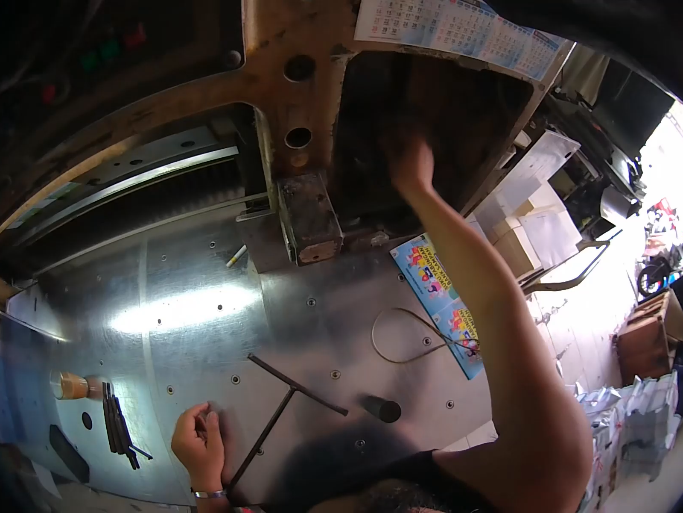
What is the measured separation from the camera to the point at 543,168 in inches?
16.20

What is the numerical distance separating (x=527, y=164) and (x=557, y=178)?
44.84 inches

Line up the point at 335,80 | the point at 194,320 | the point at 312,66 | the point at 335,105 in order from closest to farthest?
the point at 312,66, the point at 335,80, the point at 335,105, the point at 194,320

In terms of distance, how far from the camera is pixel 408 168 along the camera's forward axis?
1.320 ft

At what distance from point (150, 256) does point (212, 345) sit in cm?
24.1

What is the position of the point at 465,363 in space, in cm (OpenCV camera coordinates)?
(23.6, 20.5, 43.5)

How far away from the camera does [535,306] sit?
1.301 m

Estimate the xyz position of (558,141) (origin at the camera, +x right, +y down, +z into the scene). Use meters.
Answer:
(0.397, -0.213, 0.330)

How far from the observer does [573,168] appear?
95.3 centimetres

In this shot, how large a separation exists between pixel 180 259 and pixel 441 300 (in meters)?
0.531

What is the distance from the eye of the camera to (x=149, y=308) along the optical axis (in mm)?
415

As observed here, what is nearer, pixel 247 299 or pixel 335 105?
pixel 335 105

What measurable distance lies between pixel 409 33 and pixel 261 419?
1.836ft

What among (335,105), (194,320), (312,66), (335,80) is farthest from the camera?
(194,320)

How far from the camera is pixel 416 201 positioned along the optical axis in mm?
397

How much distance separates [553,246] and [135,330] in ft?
4.039

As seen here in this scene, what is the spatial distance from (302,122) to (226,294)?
333 millimetres

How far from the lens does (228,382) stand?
0.386m

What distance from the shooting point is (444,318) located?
472mm

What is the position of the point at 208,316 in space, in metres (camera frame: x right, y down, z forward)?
(-0.242, 0.109, 0.431)

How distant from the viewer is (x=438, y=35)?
191 millimetres

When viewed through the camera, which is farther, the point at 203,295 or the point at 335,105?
the point at 203,295

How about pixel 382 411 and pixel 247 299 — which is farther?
pixel 247 299
